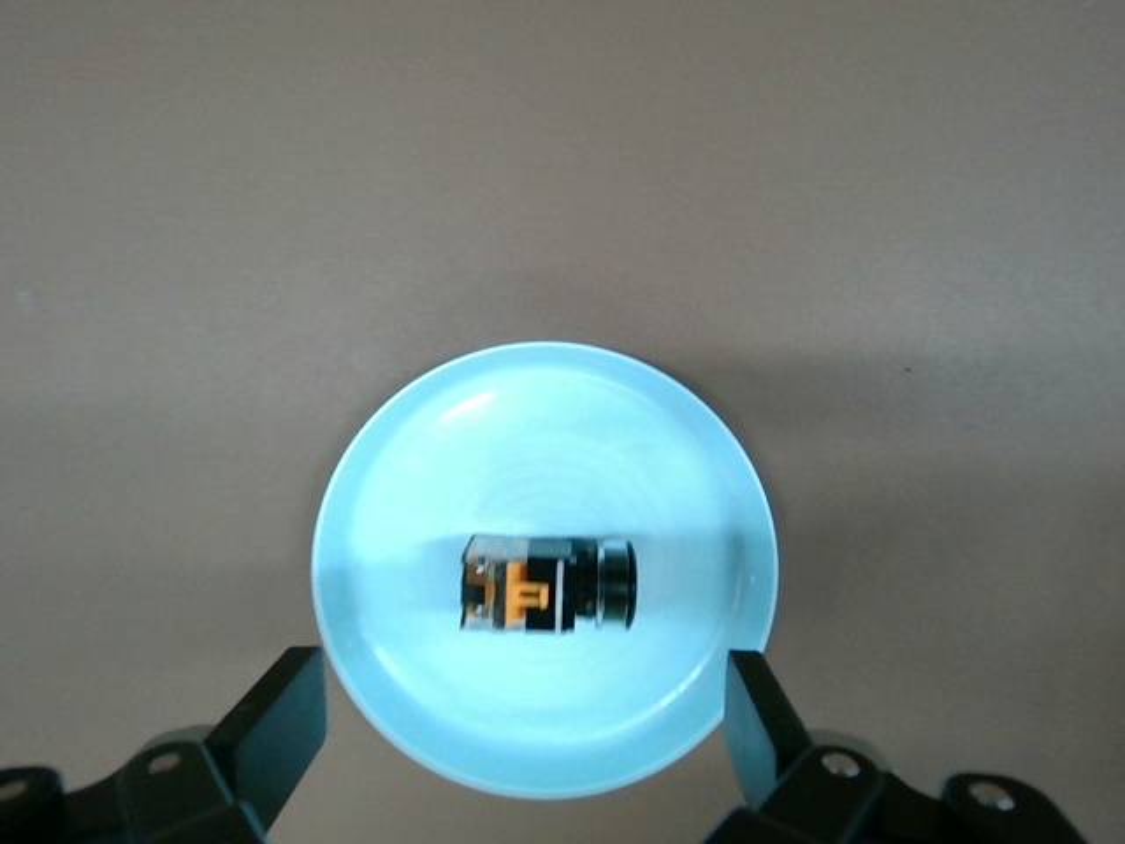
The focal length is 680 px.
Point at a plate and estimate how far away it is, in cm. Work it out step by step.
Pixel: (545, 442)
Edge pixels: (425, 766), (661, 373)
Size in pixels = sqrt((661 - 425)^2 + (766 - 373)^2) = 458 px
True size: about 18.8 cm
Distance from the camera = focal length * true size / size in pixels = 680 * 18.8 / 458 = 27.9 cm
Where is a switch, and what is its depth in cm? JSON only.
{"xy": [545, 589], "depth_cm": 25.3}
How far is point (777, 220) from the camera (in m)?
0.28
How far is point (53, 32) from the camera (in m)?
0.27
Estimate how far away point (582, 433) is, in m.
0.28
